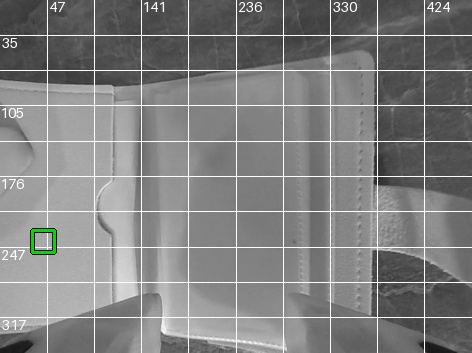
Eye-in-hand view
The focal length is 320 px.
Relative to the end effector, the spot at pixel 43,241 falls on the left.
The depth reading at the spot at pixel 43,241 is 13 centimetres.
